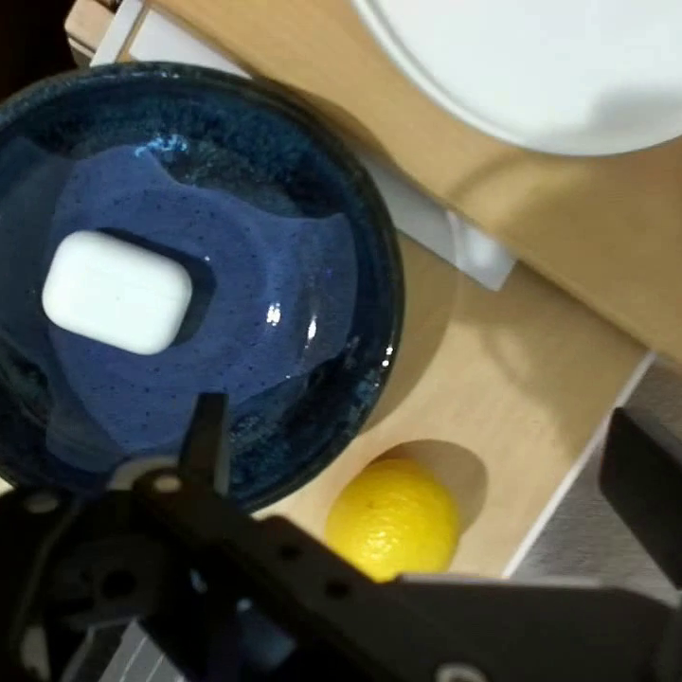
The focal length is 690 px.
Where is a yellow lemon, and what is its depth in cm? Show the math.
Pixel: (394, 521)
Opposite edges: (347, 484), (450, 561)
Size in the image = sqrt((450 - 347)^2 + (561 - 484)^2) = 129 px
Actual size ≈ 6.5 cm
Depth = focal length * actual size / size in the image = 690 * 6.5 / 129 = 34.8 cm
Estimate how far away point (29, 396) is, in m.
0.31
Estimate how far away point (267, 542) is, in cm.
9.3
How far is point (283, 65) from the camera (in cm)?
28.5
